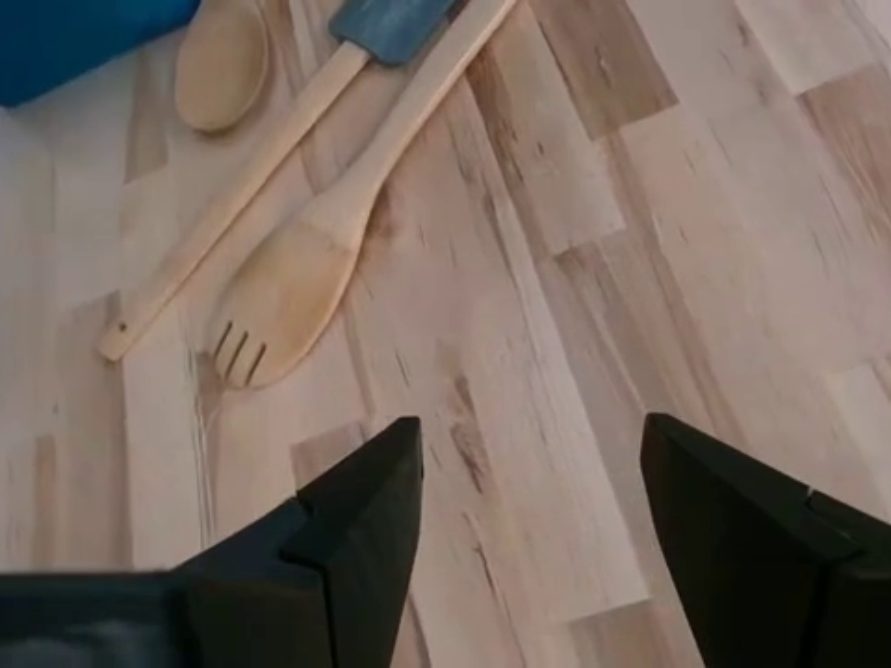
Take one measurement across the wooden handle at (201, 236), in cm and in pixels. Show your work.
Real size: about 21.8 cm
Edge pixels: (103, 355), (359, 47)
Size in pixels = sqrt((359 - 103)^2 + (355 - 47)^2) = 400 px
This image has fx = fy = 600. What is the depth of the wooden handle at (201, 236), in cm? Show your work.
Depth = focal length * real size / size in pixels = 600 * 21.8 / 400 = 32.7 cm
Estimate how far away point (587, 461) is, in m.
0.239
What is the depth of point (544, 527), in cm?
23.6
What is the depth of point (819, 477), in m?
0.216
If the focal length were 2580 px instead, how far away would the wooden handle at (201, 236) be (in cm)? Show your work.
Depth = focal length * real size / size in pixels = 2580 * 21.8 / 400 = 140.6 cm
